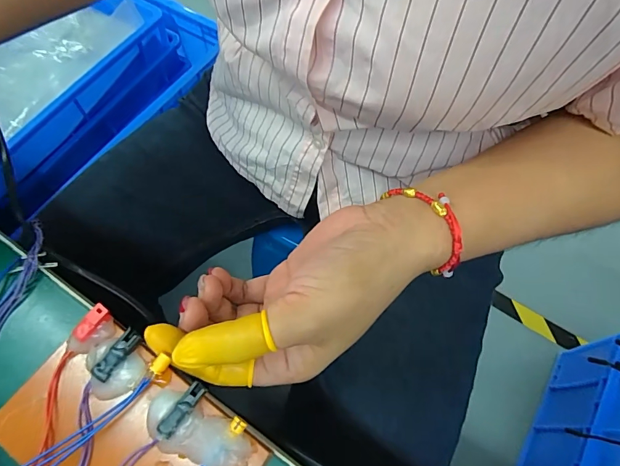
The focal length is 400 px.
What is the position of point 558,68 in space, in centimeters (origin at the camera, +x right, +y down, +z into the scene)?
(12.8, -8.4, 20.2)

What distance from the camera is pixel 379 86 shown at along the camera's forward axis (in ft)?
0.758

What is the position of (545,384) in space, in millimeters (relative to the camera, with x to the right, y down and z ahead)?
(529, 338, 893)

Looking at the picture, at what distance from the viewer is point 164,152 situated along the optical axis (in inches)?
18.68

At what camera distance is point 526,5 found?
0.583 ft

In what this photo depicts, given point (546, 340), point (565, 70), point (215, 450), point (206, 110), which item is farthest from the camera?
point (546, 340)

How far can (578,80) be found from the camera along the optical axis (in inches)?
8.31

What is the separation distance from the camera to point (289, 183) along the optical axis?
1.341ft

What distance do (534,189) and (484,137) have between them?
111 millimetres

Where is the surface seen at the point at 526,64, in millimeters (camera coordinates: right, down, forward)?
(109, -85, 200)

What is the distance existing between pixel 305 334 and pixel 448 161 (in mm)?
226

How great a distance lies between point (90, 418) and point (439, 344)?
28.2 cm

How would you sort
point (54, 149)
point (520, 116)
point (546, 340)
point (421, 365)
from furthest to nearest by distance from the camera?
point (546, 340)
point (54, 149)
point (421, 365)
point (520, 116)

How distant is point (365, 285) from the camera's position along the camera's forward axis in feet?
0.635

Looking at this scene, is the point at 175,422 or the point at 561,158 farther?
the point at 561,158

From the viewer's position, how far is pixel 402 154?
340mm

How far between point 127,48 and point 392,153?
0.542 meters

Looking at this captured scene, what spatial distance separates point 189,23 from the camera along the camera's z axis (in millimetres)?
731

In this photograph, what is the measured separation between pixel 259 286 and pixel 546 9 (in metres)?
0.213

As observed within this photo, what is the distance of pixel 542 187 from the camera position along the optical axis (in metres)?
0.249

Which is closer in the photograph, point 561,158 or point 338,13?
point 338,13

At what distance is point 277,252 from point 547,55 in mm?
441

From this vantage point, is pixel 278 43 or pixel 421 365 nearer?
pixel 278 43
